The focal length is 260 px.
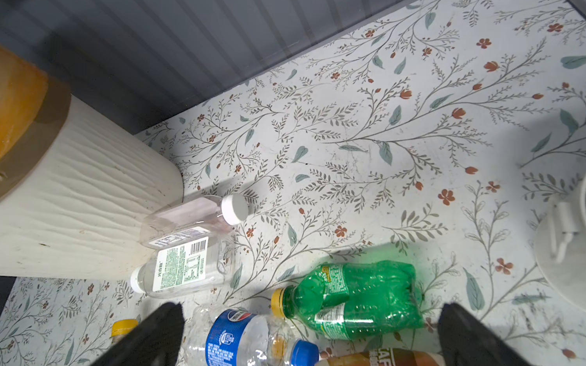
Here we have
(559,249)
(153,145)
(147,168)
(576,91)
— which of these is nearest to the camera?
(559,249)

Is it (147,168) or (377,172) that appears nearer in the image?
(377,172)

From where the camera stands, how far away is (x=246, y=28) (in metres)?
0.481

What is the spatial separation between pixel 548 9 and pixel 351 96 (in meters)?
0.268

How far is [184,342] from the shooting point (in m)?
0.316

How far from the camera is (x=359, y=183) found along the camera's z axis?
1.121ft

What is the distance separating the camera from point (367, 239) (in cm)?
31.1

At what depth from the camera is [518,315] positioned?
223mm

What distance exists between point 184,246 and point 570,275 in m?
0.413

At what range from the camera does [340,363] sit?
0.233 metres

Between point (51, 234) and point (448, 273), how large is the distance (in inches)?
17.66

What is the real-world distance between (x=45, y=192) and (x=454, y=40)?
0.548 m

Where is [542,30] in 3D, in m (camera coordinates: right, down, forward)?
(0.314, -0.178, 0.295)

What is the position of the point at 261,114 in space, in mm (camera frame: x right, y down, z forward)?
(-56, -120, 484)

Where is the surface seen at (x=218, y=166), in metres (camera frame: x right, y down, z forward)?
(-0.131, -0.029, 0.484)

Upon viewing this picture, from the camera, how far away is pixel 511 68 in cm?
29.8

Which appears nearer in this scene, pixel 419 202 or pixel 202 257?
pixel 419 202

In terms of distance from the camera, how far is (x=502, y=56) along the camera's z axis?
309mm

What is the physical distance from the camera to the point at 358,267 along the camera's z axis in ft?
0.890

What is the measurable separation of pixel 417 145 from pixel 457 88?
0.092m

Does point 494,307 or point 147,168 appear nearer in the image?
point 494,307

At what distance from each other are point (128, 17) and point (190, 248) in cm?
38.3

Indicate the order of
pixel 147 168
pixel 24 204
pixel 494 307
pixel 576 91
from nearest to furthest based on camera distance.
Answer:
pixel 494 307, pixel 576 91, pixel 24 204, pixel 147 168
